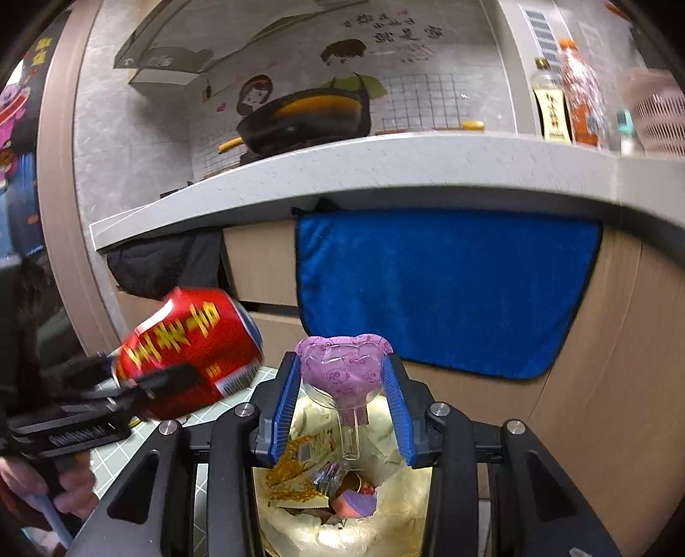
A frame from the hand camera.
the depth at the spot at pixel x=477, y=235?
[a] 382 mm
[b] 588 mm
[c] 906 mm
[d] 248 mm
[d]
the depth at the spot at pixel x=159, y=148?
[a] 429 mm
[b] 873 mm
[b]
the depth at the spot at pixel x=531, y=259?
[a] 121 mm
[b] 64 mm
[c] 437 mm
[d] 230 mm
[d]
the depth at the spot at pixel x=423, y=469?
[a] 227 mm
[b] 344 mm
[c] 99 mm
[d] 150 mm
[a]
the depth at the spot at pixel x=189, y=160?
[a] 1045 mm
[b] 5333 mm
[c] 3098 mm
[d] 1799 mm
[a]
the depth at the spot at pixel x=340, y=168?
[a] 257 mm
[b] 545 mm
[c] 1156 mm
[a]
